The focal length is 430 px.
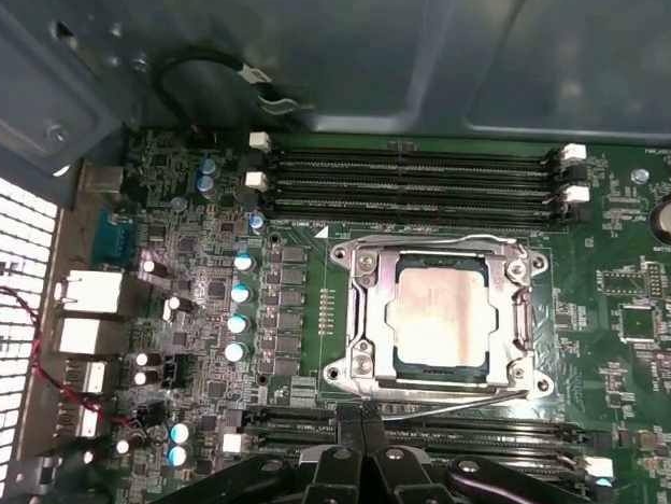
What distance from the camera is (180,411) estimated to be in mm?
190

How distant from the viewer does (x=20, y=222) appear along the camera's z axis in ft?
0.508

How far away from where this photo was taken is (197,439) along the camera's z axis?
188 millimetres

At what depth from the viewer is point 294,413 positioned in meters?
0.185

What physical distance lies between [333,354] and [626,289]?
0.461 feet

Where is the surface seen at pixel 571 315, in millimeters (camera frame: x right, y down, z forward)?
(109, 29, 196)

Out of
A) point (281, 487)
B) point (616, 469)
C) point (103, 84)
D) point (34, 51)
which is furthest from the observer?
point (616, 469)

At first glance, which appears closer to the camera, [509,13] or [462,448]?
[509,13]

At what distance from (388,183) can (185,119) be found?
0.333 feet

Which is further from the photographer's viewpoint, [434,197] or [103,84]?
[434,197]

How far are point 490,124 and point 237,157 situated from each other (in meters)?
0.126

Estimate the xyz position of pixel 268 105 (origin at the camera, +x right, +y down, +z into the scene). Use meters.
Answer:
(-0.031, -0.068, 0.199)

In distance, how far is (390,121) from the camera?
0.699ft

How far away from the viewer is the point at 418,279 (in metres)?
0.193

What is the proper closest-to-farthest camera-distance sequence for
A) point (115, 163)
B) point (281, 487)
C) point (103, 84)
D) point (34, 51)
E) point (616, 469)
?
point (281, 487) < point (34, 51) < point (103, 84) < point (616, 469) < point (115, 163)

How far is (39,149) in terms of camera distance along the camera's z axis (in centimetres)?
15.0

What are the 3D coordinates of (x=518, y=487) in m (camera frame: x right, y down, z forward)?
(0.043, 0.055, 0.099)

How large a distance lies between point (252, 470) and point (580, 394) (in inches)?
6.14

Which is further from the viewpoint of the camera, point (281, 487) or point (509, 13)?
point (509, 13)

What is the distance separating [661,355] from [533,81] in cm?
13.6

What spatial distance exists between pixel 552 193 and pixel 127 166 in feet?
0.680

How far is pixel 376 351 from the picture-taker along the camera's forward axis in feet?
0.617

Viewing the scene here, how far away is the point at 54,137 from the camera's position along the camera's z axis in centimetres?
14.8
